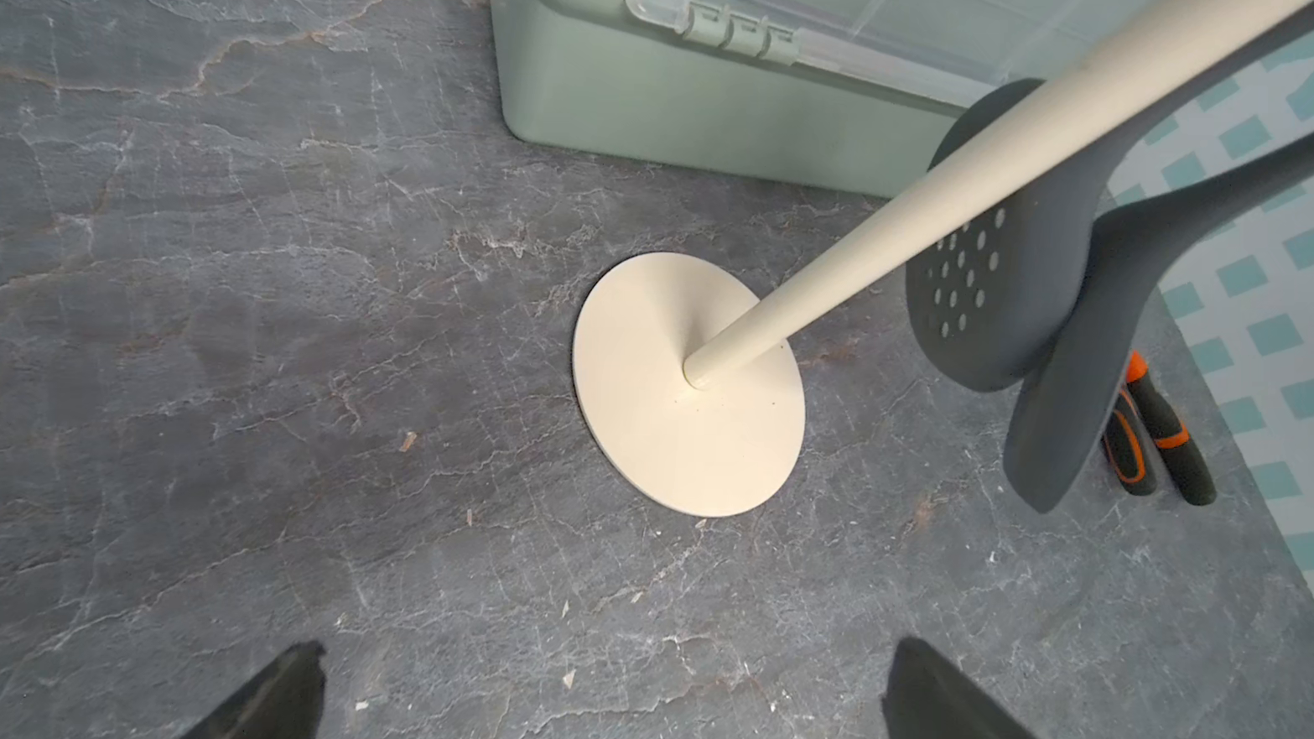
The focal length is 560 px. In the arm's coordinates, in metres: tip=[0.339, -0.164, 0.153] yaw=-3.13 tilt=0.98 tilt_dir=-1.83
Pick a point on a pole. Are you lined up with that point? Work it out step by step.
Pole: at (1186, 44)
Spot straight below the gripper: (468, 669)
Offset right in the picture ~ 0.107 m
Offset up in the picture ~ 0.113 m
Picture right, in the arm's axes = (cos(yaw), sin(yaw)) = (cos(-3.13), sin(-3.13)) = (-1.000, -0.012)
Picture up, in the arm's axes = (-sin(yaw), cos(yaw)) = (0.012, -1.000)
Move = offset right * picture right + offset up * picture up = 0.107 * (-1.000, -0.012) + 0.113 * (0.012, -1.000) = (-0.106, -0.114) m
Target = tip + move = (0.339, -0.164) + (-0.106, -0.114) = (0.233, -0.278) m
Length of the move = sqrt((-0.106)**2 + (-0.114)**2) = 0.156 m
Lined up (within 0.02 m)? 0.156 >= 0.02, so no
